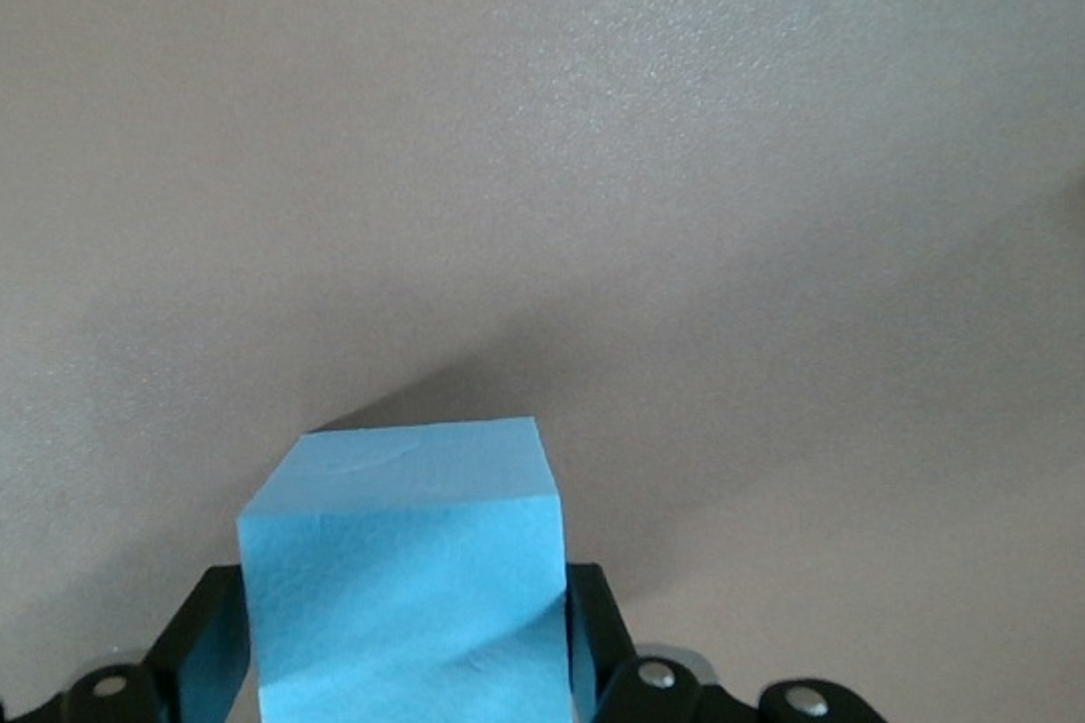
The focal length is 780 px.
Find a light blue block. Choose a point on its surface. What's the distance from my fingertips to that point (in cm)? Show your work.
Where the fingertips would meet: pixel (404, 595), depth ≈ 16.4 cm
Light blue block: pixel (403, 551), depth ≈ 13.9 cm
Ahead = object depth - fingertip depth = 13.9 - 16.4 = -2.5 cm
Right of the fingertips ≈ 0.2 cm
Down from the fingertips ≈ -1.7 cm
Total distance = √(ahead² + right² + down²) = √((-2.5)² + 0.2² + (-1.7)²) = 3.0 cm
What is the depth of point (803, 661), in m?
0.204
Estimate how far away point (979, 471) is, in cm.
19.8
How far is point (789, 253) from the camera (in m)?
0.193
